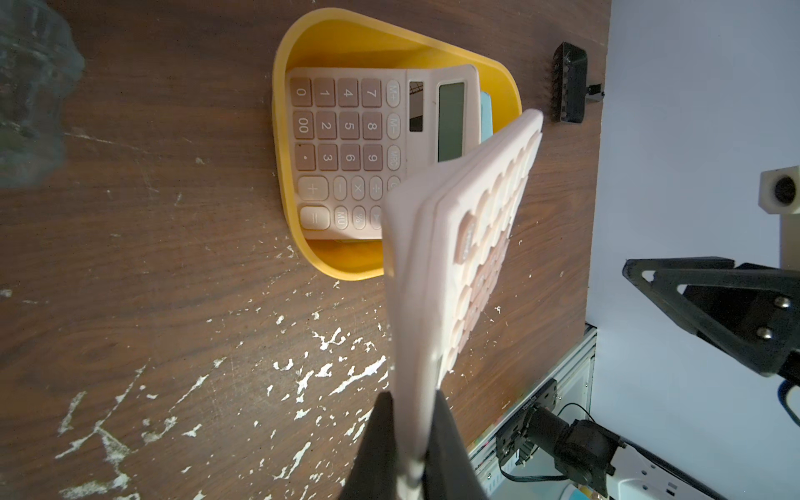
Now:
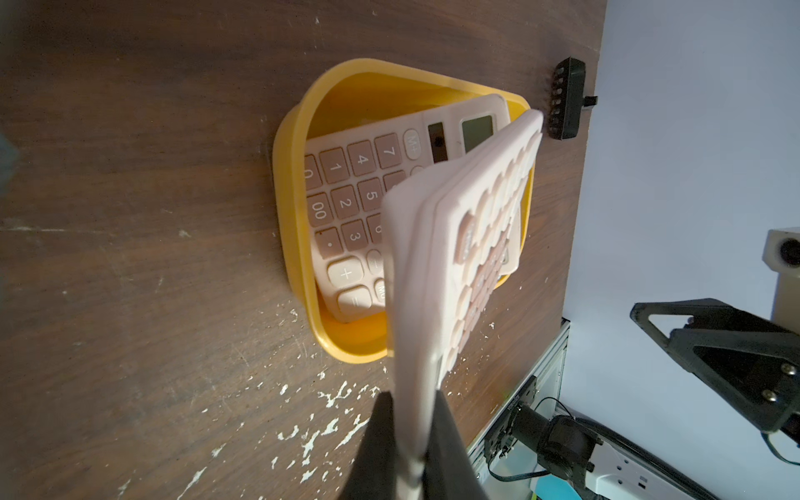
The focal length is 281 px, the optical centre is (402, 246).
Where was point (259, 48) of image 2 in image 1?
[265, 19]
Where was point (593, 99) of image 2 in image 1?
[598, 87]
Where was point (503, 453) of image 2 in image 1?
[520, 459]
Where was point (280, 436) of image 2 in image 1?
[276, 366]
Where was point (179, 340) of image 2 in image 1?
[191, 250]
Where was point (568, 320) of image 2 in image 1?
[594, 327]
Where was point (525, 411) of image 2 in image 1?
[542, 412]
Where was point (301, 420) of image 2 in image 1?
[295, 355]
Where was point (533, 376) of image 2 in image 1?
[552, 379]
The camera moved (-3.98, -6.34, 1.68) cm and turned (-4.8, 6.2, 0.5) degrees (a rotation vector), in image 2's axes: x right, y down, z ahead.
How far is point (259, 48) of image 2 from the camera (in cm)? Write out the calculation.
Match in image 1: (265, 19)
Lens distortion: small, but non-square pixels can throw off triangulation
Depth by eye ≈ 16.2 cm
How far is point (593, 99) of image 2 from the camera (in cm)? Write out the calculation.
Match in image 1: (598, 87)
Lens distortion: small, but non-square pixels can throw off triangulation
Depth by eye ≈ 44.1 cm
